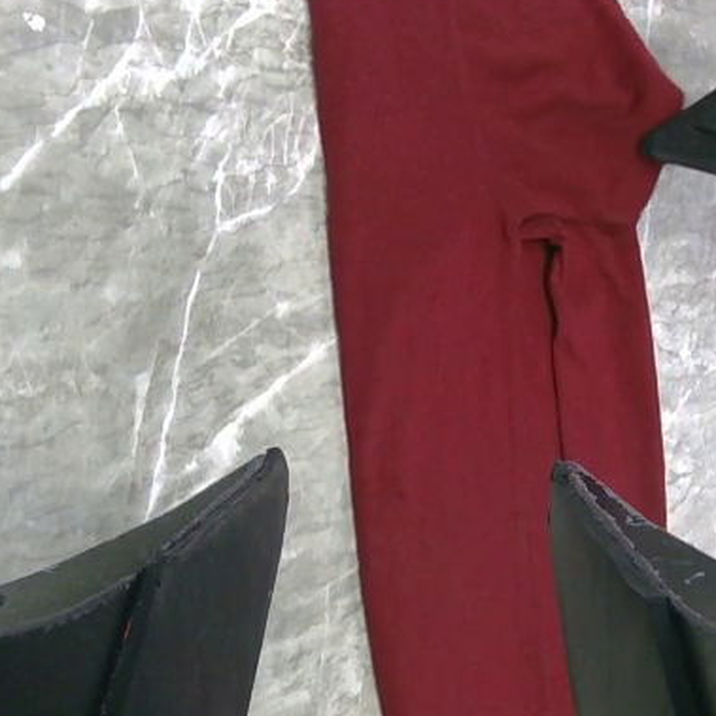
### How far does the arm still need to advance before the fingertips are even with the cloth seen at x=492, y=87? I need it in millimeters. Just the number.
318

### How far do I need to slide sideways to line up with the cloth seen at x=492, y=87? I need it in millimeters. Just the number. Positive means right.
29

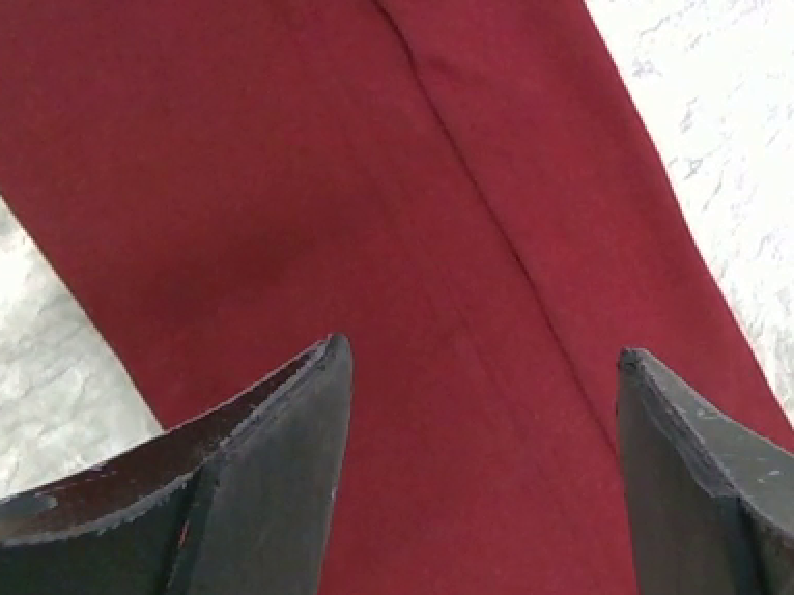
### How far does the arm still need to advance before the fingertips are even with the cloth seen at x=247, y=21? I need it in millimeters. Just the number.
166

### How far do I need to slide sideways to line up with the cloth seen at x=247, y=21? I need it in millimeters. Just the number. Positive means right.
-90

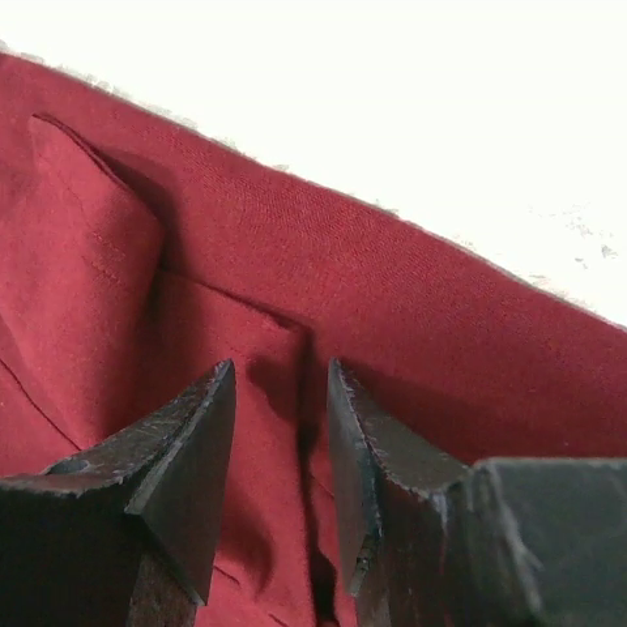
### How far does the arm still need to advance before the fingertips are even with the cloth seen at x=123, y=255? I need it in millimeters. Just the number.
27

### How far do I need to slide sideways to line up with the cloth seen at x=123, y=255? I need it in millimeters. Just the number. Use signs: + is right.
-46

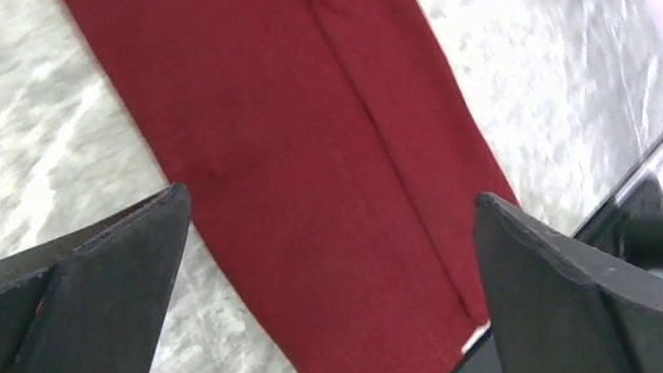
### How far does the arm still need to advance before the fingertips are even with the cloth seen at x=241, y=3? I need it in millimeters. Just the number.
202

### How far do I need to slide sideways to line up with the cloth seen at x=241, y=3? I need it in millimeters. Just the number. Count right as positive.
-69

